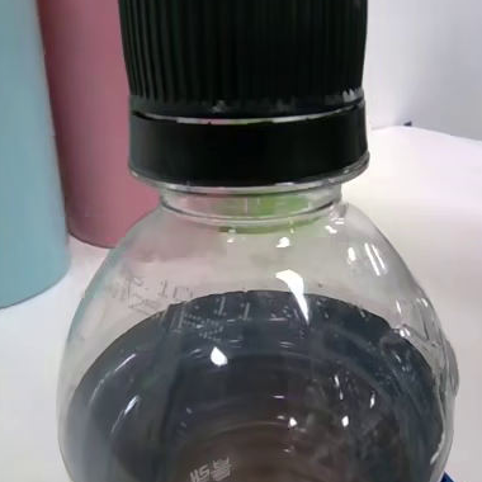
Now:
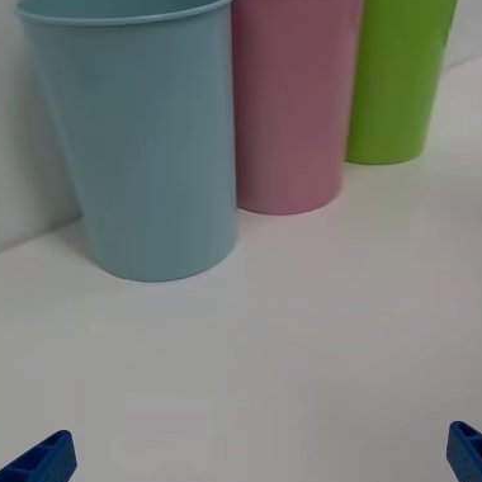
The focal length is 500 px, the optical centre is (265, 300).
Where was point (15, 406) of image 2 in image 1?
out of view
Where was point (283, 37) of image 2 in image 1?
[114, 26]
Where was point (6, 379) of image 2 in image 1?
out of view
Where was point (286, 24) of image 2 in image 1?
[115, 10]
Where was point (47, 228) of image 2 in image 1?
out of view
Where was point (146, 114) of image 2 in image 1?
out of view
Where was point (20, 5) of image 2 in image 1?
out of view
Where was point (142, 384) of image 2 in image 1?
out of view
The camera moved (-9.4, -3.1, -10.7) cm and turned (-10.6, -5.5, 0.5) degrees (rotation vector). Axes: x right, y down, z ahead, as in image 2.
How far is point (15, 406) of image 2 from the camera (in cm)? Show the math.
Same point in image 1: out of view, so can't triangulate
Depth: about 36.1 cm
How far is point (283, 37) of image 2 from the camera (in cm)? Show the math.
Same point in image 1: (114, 26)
Lens distortion: small
Corrected for the turn = (114, 26) rotated by (10.6, 5.5, -0.5) degrees = (146, -98)
Disparity in x = 146 - 283 = -137 px
Pixels from centre = 146 - 265 = -119 px
Depth = (focal length * move right - pixels from centre * move ahead) / disparity = (500 * (-9.4) - (-119) * (-10.7)) / (-137) = (-4700 - 1273.3) / (-137) = -5973.3 / (-137) = 43.6 cm
